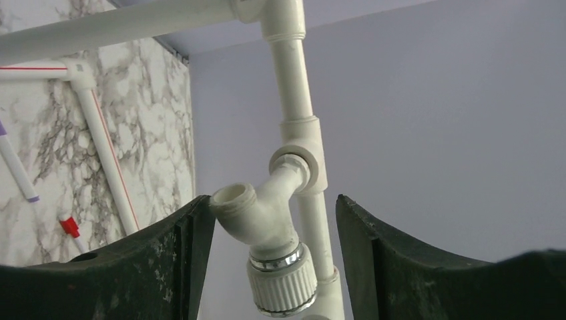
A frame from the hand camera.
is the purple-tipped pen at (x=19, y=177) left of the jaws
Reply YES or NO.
YES
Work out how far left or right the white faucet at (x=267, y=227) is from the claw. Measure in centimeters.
0.3 to the left
